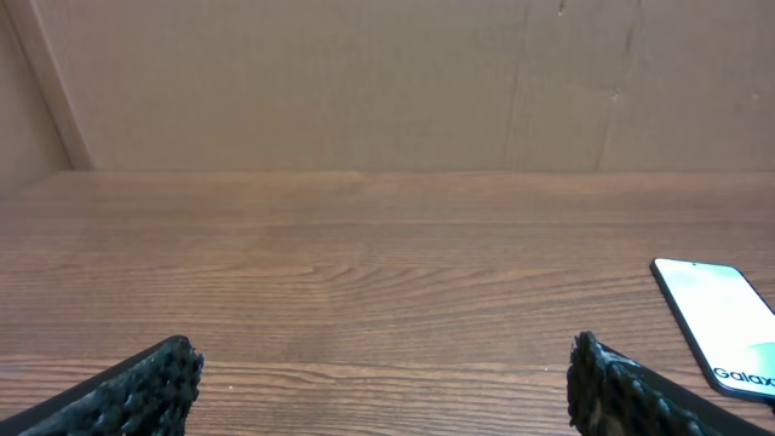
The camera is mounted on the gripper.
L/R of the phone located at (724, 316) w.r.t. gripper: right
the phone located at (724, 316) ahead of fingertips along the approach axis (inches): 7
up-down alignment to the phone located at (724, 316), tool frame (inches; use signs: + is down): 6
